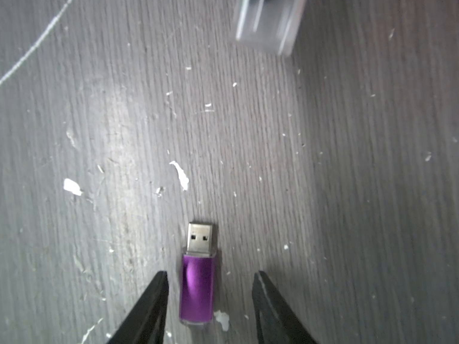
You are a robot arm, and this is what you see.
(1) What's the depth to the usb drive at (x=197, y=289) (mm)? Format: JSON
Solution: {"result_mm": 99}
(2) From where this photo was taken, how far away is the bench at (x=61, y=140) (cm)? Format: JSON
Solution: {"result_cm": 11.1}
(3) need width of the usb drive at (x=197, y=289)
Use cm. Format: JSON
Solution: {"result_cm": 1.7}
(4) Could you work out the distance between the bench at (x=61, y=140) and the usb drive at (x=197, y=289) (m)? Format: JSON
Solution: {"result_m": 0.104}
